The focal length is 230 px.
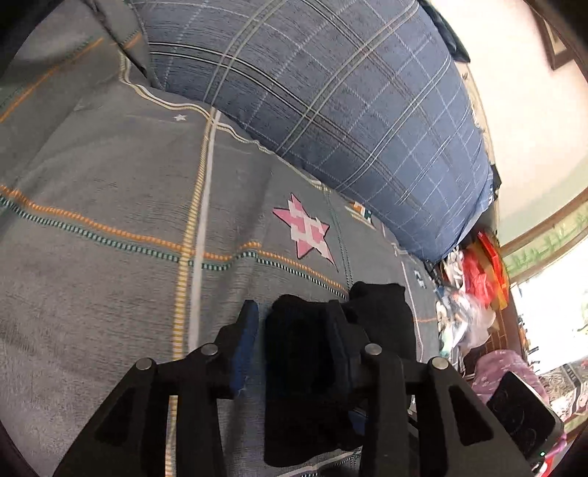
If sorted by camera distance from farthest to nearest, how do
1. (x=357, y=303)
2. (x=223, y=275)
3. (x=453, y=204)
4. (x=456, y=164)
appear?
(x=453, y=204), (x=456, y=164), (x=357, y=303), (x=223, y=275)

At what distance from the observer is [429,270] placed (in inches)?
28.59

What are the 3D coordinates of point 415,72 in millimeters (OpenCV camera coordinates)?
(229, -327, 278)

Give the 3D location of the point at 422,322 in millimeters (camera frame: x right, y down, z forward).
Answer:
(288, 167, 423)

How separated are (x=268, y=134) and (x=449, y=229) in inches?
26.19

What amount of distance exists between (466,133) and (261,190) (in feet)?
1.835

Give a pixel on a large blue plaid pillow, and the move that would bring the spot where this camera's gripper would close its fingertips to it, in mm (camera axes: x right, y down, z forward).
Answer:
(330, 110), offset (60, -255, 179)

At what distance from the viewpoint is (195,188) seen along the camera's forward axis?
7.24 inches

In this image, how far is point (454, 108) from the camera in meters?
0.343

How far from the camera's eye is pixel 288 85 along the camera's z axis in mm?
269

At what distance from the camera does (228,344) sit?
8.2cm

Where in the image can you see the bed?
(92, 219)

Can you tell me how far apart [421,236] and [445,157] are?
26.5 centimetres

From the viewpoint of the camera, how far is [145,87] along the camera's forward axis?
188mm

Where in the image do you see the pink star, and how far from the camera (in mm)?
[307,231], 270 mm

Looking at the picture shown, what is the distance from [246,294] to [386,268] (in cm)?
30.8

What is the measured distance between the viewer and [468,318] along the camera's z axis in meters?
0.612

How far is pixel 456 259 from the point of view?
752 mm

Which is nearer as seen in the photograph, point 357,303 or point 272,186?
point 357,303

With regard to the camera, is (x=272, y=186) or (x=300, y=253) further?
(x=272, y=186)
